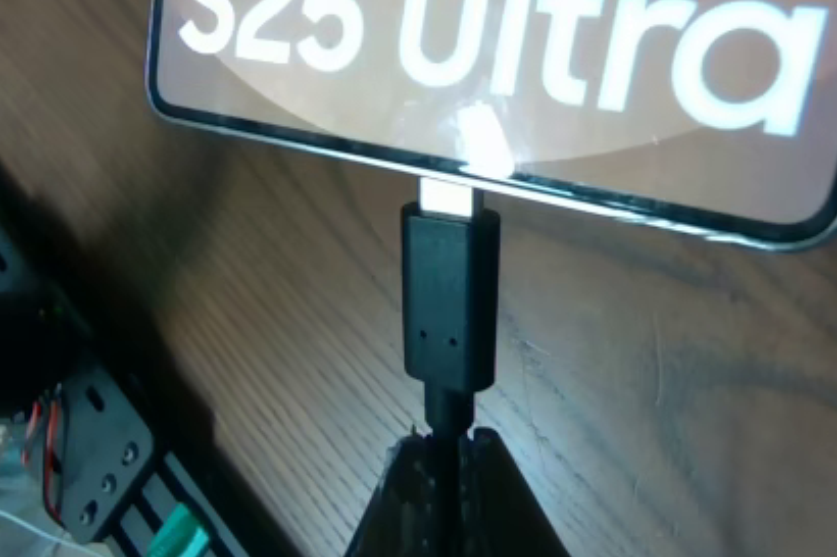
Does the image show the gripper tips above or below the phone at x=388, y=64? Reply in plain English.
In the image, the gripper tips are below the phone at x=388, y=64.
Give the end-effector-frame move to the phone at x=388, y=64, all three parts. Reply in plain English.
0.004 m left, 0.059 m up and 0.004 m forward in the hand's frame.
